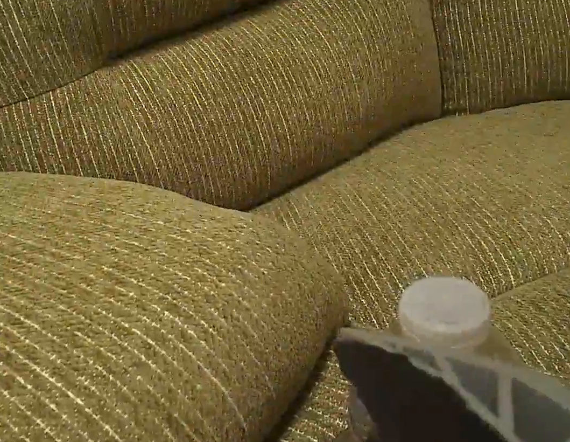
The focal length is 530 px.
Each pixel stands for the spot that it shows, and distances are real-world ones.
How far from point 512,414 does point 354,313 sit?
0.330 meters

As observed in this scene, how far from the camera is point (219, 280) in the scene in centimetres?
24.9

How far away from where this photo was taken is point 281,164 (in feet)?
1.968

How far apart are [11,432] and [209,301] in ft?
0.330

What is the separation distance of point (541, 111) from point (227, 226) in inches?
22.66

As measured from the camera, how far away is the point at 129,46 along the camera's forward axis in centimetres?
53.2

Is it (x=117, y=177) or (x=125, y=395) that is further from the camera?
(x=117, y=177)

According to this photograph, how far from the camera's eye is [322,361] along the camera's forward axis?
0.987ft

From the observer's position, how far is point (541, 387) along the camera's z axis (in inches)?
3.35

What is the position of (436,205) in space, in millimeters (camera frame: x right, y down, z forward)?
(143, -14, 518)

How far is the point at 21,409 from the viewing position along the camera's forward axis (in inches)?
7.18

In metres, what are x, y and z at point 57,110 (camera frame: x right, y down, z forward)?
(-0.213, -0.106, 0.470)

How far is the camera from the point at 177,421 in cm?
20.3

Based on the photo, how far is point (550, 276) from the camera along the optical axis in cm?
42.7

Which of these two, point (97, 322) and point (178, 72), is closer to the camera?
point (97, 322)

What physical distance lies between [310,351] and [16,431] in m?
0.149

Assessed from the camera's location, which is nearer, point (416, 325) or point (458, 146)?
point (416, 325)

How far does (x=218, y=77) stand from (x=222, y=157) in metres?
0.087

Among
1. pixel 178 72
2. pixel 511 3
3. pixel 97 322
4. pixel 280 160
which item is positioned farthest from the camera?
pixel 511 3

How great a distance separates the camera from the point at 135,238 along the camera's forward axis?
10.71 inches

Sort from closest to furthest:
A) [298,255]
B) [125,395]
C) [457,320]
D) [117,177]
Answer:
[457,320] < [125,395] < [298,255] < [117,177]

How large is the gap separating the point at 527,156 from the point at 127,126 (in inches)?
16.27

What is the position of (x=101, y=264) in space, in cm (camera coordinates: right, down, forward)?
(-8.9, 2.3, 25.3)
